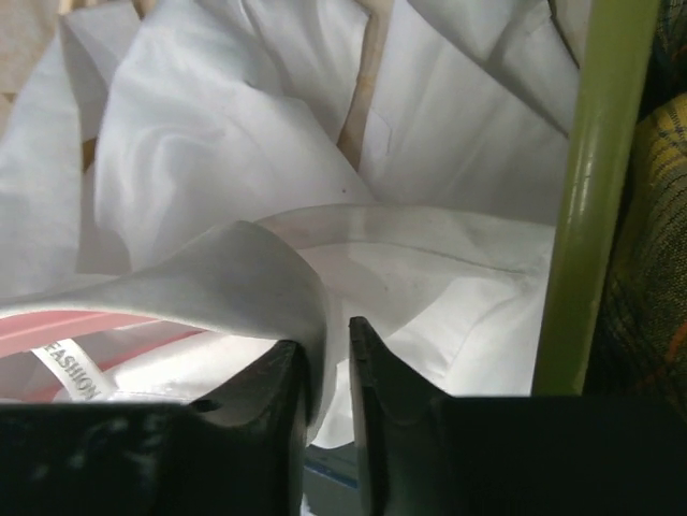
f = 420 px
Input: i need the depth for the point at (381, 112)
Report lengths in millimetres.
Output: 257 mm
Input: Guess how far the point at (321, 126) is from the lens. Report lengths in millimetres.
Output: 284 mm
Input: I need the actual distance from the point at (321, 126) to the point at (205, 85), not the on-screen one. Report lengths in millimetres.
Output: 80 mm
Input: Depth reading at the point at (268, 29) in millimetres?
Output: 282 mm
